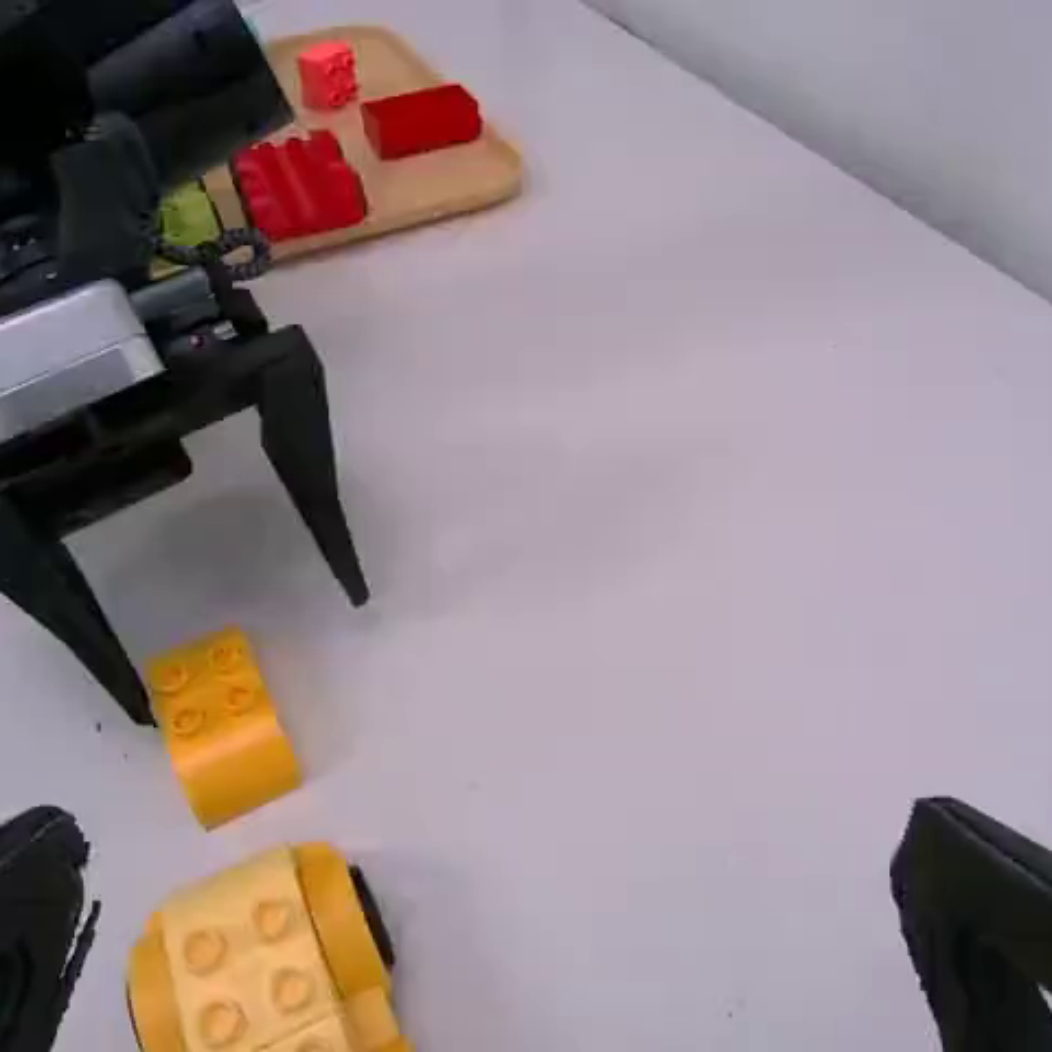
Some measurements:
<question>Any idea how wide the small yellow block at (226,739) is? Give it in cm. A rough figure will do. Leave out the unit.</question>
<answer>3</answer>
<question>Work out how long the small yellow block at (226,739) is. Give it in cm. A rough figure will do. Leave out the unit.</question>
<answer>5</answer>
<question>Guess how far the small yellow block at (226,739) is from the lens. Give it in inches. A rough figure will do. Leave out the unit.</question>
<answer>10</answer>
